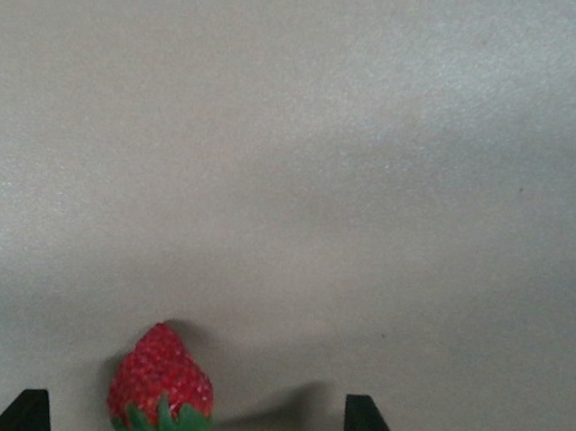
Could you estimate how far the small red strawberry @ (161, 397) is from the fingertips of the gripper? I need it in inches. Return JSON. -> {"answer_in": 1}
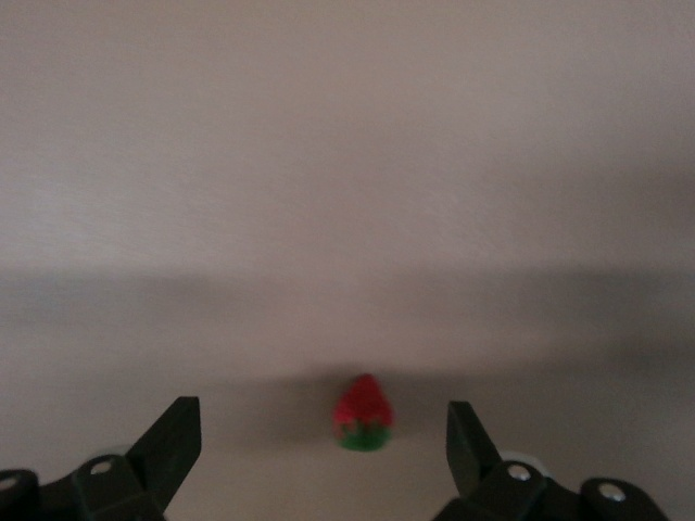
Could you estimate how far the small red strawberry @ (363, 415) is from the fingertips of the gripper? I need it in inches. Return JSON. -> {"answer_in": 2}
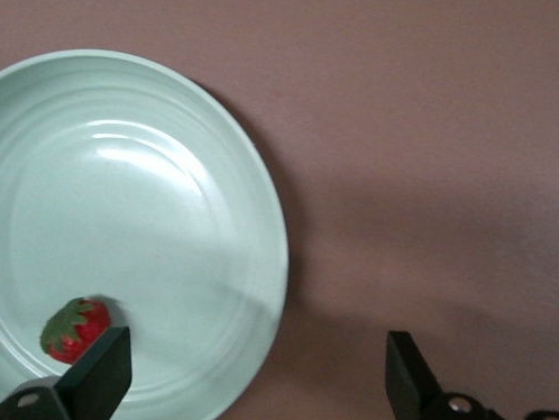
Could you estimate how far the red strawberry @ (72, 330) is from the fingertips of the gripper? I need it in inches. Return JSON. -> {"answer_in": 4}
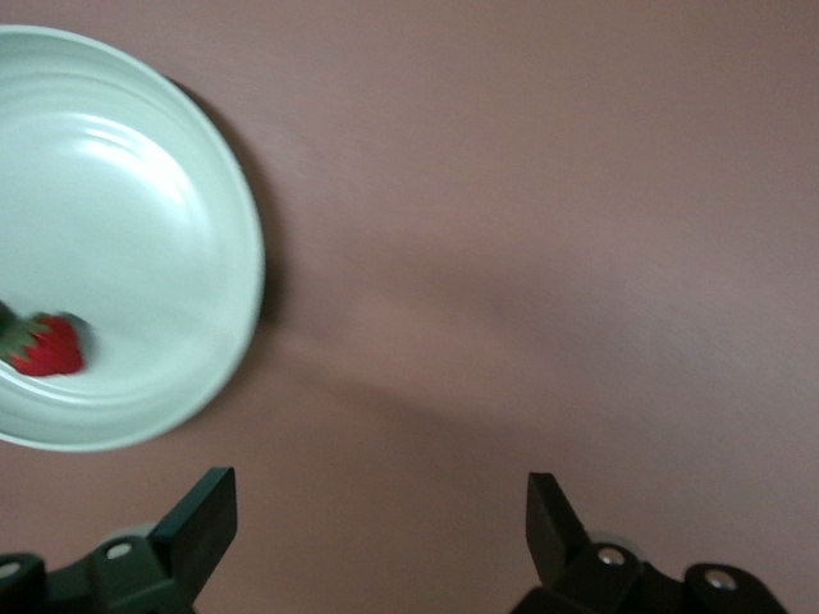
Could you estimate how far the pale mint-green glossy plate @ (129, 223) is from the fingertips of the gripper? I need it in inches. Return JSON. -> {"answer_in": 8}
